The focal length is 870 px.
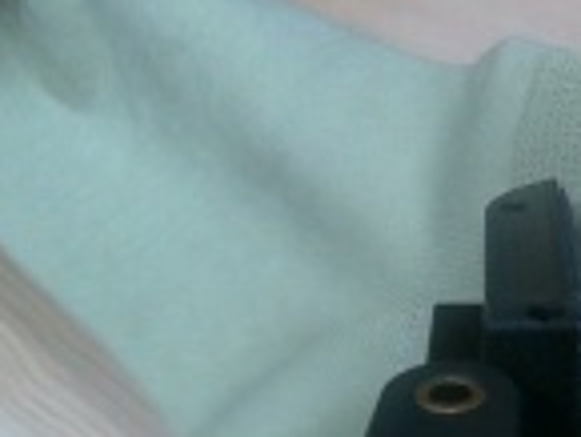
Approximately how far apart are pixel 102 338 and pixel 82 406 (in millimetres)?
14

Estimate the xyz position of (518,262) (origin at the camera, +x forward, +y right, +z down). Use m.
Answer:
(0.085, 0.023, 0.004)

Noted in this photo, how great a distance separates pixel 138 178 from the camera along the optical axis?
0.634 feet

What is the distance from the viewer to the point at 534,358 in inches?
2.92

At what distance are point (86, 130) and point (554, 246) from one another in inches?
5.31

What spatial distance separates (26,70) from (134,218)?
45 millimetres

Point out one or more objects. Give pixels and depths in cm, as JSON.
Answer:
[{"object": "cloth", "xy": [250, 238], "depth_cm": 17.4}]

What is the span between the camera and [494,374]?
73mm

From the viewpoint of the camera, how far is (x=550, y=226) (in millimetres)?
92

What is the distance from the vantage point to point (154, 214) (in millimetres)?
189

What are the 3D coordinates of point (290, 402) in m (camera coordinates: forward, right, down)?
(0.148, 0.001, 0.030)

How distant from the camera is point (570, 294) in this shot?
0.078 m

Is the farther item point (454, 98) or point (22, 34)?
point (22, 34)

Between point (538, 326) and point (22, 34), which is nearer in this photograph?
point (538, 326)

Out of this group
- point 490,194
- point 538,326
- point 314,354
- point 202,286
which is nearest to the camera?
point 538,326

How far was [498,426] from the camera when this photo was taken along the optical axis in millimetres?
66

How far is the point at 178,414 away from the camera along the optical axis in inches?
6.81

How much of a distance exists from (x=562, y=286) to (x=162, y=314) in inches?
4.45
